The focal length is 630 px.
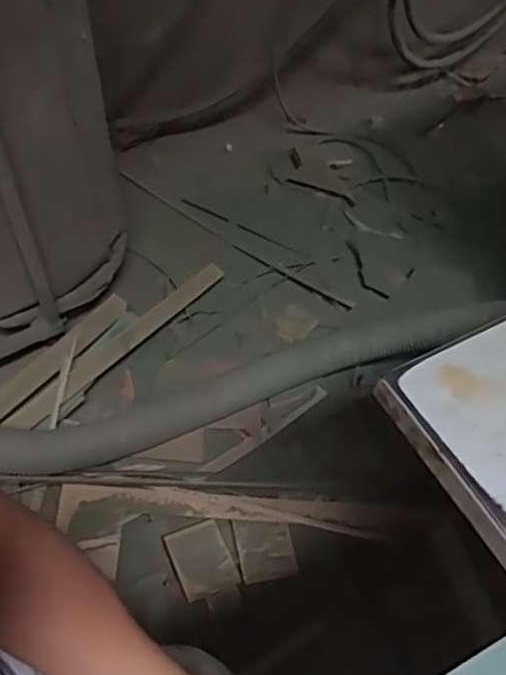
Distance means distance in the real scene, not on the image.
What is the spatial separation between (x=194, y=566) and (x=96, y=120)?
0.98 meters

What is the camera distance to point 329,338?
1.60m

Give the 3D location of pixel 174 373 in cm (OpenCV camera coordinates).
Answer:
(-21.2, 9.7, 165.7)

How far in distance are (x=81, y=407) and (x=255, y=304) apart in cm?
56.9

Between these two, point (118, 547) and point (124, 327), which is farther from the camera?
point (124, 327)

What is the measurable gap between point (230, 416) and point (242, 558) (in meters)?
0.34

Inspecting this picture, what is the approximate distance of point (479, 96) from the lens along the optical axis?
2335 mm

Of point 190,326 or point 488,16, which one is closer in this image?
point 190,326

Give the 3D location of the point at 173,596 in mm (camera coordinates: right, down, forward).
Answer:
(-172, 554, 1313)

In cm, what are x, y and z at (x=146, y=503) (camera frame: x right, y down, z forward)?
(-24.1, 37.4, 137.9)

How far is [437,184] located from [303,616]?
1.40 meters

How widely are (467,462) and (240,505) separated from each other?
863 millimetres

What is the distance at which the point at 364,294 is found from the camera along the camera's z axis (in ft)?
5.96

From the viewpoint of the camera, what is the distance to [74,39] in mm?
1156

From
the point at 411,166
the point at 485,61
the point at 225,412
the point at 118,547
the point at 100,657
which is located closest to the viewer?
the point at 100,657

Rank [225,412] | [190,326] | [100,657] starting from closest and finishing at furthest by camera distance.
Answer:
[100,657] → [225,412] → [190,326]

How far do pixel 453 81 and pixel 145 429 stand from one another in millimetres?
1752

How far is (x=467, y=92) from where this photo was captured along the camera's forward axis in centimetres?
234.8

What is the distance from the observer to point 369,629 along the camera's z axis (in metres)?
1.31

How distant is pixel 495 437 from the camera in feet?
2.11

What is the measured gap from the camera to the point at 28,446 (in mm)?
1365

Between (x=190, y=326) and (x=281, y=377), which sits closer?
(x=281, y=377)

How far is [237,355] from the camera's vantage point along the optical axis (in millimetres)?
1732
